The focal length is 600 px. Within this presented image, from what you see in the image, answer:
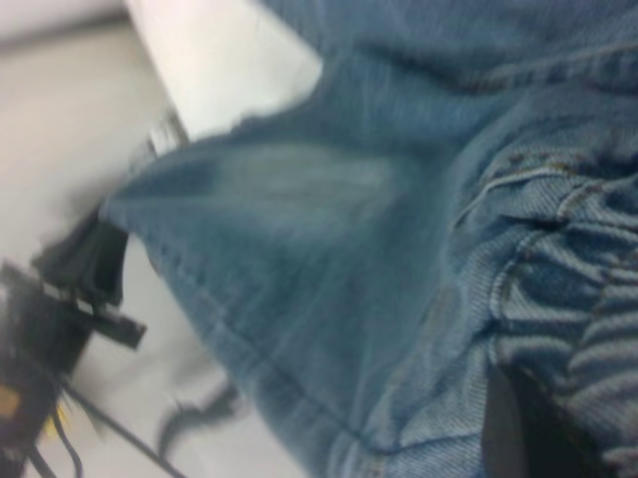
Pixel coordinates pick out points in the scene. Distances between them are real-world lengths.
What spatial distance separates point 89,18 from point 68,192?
0.962 feet

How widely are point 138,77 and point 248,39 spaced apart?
0.622 meters

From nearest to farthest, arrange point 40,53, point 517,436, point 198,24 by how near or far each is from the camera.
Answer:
point 517,436, point 198,24, point 40,53

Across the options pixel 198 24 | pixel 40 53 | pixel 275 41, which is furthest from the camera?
pixel 40 53

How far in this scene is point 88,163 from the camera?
3.517 feet

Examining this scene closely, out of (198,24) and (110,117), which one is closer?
(198,24)

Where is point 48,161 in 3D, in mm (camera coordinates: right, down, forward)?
(-445, -140, 1024)

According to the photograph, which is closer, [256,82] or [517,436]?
[517,436]

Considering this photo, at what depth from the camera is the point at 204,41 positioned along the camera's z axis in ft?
2.068

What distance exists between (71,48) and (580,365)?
1060 millimetres

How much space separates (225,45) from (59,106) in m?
0.550

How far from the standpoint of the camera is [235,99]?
2.067ft

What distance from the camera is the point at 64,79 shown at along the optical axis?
101.2 centimetres

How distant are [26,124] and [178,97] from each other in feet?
1.076

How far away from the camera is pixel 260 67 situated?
1.756ft

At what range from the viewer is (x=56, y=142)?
3.363ft

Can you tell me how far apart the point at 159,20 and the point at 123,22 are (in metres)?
0.356

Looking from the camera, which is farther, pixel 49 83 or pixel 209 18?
pixel 49 83

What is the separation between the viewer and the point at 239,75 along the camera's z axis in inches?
23.14

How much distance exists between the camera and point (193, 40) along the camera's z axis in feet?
2.166

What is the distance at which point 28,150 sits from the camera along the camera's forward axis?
0.997 metres

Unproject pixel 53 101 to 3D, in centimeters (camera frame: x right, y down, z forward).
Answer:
(-42.9, -23.8, 100.8)

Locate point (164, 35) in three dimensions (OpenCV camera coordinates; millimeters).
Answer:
(-182, -257, 747)
